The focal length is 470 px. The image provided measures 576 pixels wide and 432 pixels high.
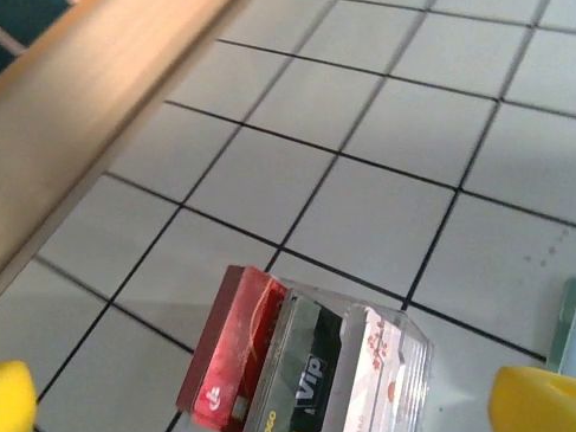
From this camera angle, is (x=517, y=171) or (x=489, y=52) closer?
(x=517, y=171)

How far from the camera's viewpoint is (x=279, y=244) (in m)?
0.364

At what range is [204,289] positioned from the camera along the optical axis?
1.159 ft

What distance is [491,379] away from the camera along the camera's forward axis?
28.9 centimetres

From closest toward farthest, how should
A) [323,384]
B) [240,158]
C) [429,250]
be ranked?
[323,384]
[429,250]
[240,158]

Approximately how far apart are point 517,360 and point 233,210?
0.747 ft

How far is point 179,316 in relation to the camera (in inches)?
13.54

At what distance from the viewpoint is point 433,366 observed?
298 millimetres

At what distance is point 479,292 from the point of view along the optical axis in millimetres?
319

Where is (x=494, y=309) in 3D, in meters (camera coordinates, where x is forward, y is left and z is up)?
(0.311, -0.133, -0.060)

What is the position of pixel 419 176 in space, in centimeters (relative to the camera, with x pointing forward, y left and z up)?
(37.7, -10.3, 3.1)

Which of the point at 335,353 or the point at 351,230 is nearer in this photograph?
the point at 335,353

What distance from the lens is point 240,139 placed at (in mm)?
430

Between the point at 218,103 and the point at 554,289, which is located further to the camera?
the point at 218,103

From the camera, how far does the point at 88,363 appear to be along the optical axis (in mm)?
335

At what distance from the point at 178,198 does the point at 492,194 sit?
0.828ft

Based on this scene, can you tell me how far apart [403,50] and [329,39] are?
7.7 cm

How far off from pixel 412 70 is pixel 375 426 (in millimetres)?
318

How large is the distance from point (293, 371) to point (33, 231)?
31.1 centimetres

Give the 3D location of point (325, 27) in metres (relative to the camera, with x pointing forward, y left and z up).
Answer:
(0.496, -0.039, 0.198)

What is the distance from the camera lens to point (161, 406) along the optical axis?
1.017 ft

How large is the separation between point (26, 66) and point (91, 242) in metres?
0.158

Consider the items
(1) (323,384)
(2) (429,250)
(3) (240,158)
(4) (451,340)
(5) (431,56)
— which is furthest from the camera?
(5) (431,56)
